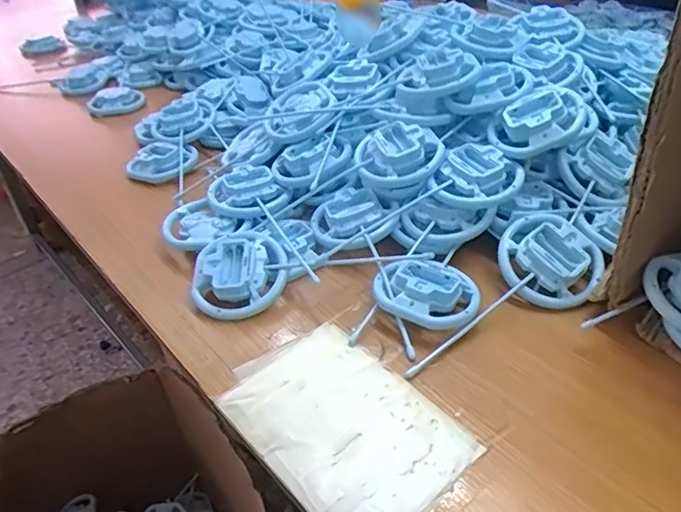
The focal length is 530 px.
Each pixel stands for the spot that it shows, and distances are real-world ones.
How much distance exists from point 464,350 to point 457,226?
0.151 meters

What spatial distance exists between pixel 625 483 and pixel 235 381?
1.072 ft

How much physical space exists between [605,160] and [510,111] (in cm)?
12.9

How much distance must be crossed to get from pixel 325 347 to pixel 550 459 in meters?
0.214

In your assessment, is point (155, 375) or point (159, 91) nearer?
point (155, 375)

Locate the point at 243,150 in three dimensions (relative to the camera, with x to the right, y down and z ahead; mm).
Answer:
(-144, -156, 786)

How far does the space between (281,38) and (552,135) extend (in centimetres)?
66.8

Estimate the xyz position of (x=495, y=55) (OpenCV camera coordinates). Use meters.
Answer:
(0.208, -0.268, 0.710)

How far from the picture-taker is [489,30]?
715 millimetres

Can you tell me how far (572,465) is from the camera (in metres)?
0.405

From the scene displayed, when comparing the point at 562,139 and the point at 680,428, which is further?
the point at 562,139

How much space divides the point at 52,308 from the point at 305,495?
1987mm

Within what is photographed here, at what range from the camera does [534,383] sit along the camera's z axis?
46.6 cm

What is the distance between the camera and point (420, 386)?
472mm

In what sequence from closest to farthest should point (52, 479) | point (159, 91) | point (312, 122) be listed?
point (312, 122) → point (52, 479) → point (159, 91)

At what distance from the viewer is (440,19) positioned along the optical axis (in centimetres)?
79.6

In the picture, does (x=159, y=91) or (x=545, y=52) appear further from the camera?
(x=159, y=91)

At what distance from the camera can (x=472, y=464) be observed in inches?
16.03

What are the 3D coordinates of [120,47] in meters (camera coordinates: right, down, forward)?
(-0.719, -0.682, 1.736)

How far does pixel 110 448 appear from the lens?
968 millimetres

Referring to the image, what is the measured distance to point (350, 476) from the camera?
0.402m

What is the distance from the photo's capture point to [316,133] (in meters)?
0.707

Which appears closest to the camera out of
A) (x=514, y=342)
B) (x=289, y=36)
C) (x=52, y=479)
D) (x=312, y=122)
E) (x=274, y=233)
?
(x=514, y=342)
